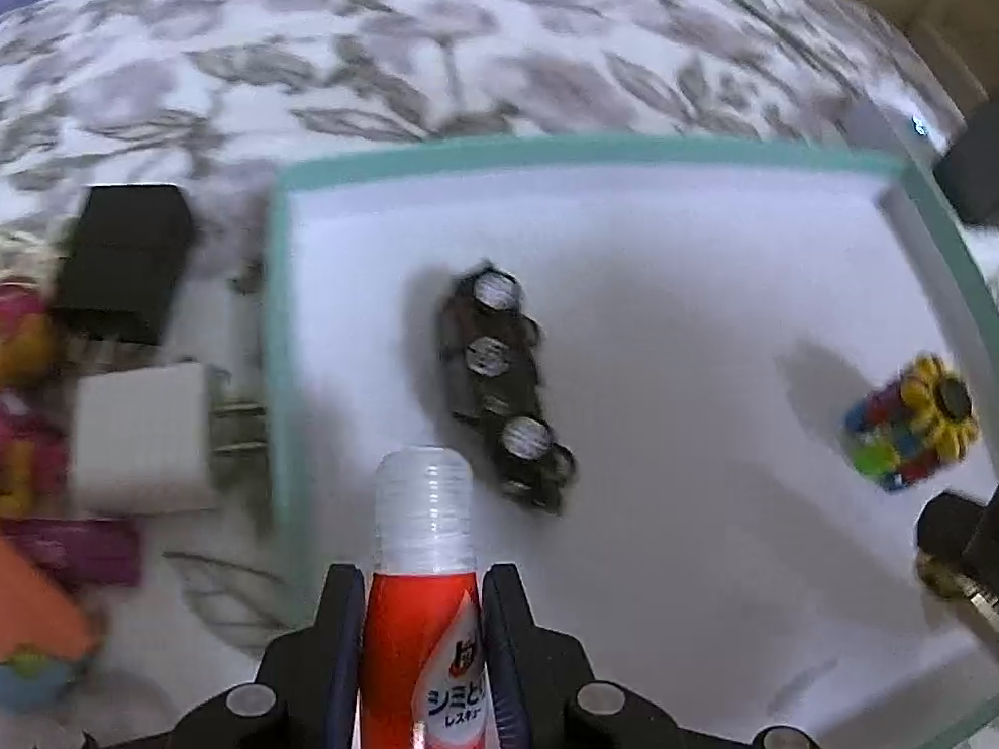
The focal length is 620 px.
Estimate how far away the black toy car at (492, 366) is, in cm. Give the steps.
Actual size ≈ 6.7 cm
Endpoints: (468, 272), (530, 507)
Size in the image = √((530 − 468)² + (507 − 272)²) = 243 px
Depth = focal length × actual size / size in the image = 620 × 6.7 / 243 = 17.1 cm
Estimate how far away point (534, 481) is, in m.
0.15
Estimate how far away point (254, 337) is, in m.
0.20
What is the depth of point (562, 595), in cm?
16.8
